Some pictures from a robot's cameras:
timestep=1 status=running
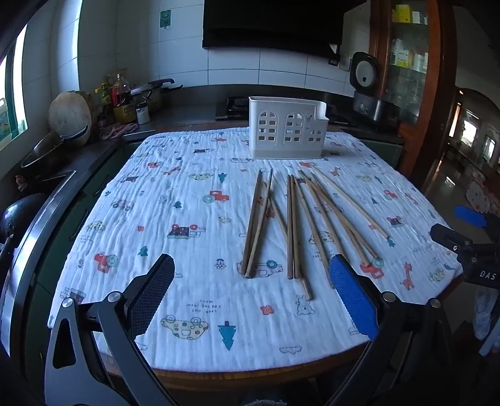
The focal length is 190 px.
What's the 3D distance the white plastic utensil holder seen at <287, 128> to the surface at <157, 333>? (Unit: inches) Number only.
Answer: 17.4
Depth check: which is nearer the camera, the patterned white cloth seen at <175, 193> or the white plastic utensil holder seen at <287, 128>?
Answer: patterned white cloth
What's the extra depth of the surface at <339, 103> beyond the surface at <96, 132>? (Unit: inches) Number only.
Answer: 21.9
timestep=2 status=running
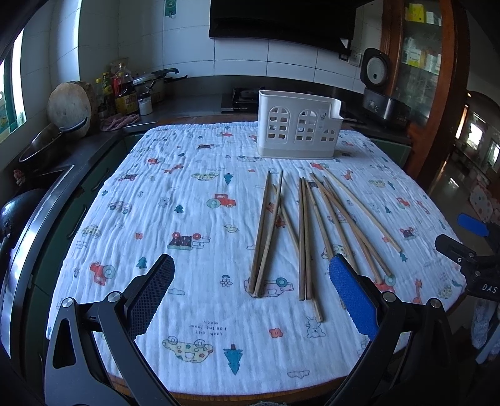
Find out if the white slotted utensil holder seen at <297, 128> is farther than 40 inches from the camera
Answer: No
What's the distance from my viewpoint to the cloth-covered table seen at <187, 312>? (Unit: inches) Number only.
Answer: 6.8
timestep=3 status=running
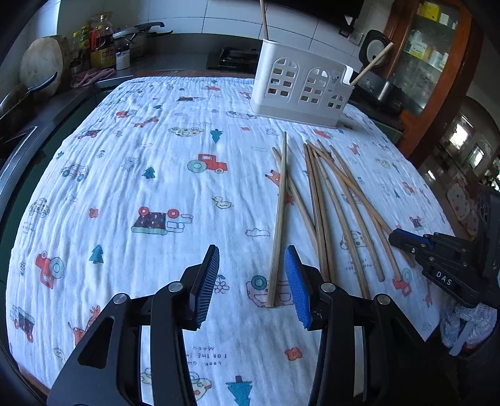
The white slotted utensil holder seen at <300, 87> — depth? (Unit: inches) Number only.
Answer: 11.3
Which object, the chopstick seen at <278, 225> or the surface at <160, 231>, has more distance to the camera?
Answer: chopstick seen at <278, 225>
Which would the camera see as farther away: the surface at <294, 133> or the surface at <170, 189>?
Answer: surface at <294, 133>
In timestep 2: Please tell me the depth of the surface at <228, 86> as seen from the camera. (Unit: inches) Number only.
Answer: 40.7
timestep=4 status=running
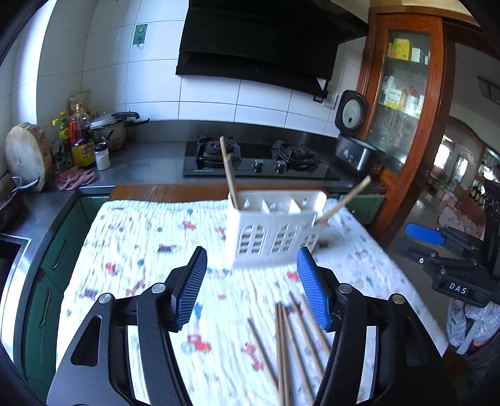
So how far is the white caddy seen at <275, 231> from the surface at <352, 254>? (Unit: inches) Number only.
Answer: 10.4
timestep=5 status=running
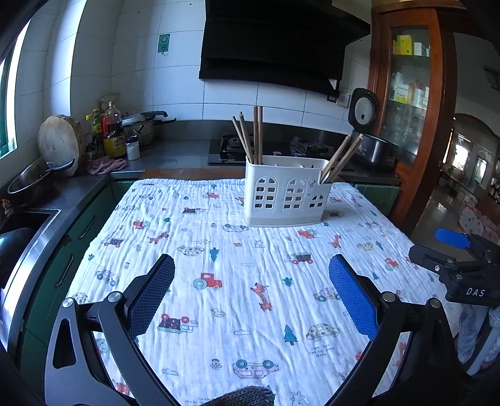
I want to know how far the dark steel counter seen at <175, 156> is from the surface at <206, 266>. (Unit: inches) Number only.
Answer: 26.1
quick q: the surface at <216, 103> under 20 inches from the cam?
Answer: No
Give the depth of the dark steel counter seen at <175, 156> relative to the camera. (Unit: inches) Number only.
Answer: 32.4
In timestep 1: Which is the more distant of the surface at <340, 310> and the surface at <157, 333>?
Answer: surface at <340, 310>
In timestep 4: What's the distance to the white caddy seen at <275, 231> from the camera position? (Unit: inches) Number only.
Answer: 12.7
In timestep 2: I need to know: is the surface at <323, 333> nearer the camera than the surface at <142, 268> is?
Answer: Yes
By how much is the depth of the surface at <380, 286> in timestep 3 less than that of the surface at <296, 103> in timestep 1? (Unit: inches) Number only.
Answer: 8.5
